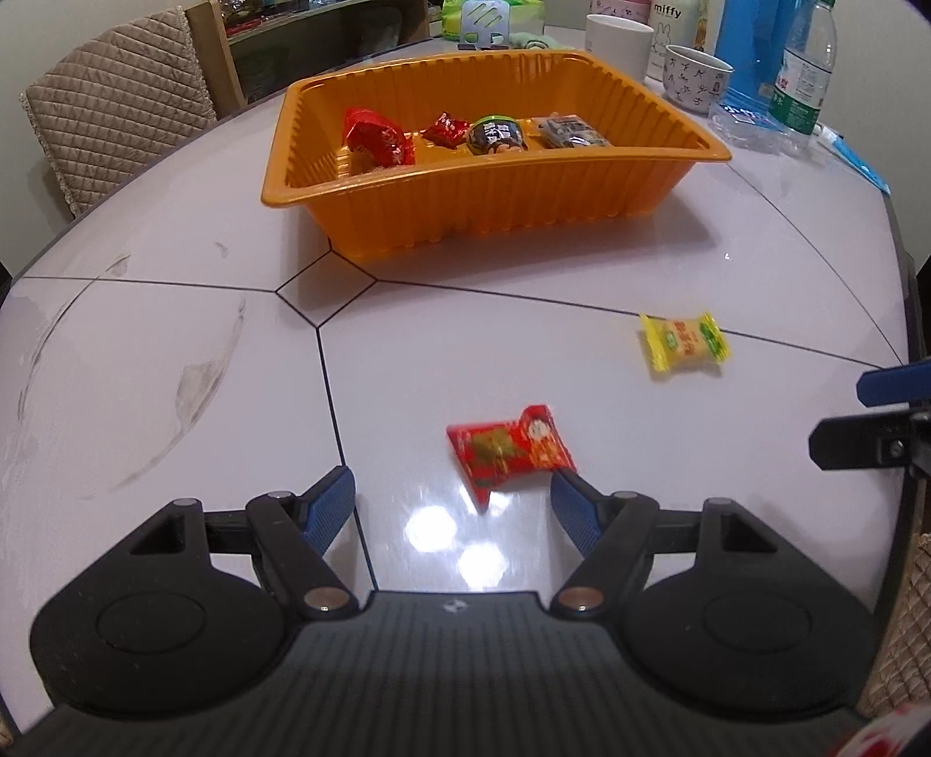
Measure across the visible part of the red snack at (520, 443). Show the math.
True span ≈ 4.3 cm
Edges: (460, 470), (556, 428)
Span in pixels = √((556 − 460)² + (470 − 428)²) = 105 px
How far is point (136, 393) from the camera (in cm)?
20.6
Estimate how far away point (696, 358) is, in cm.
20.7
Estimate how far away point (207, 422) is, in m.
0.20
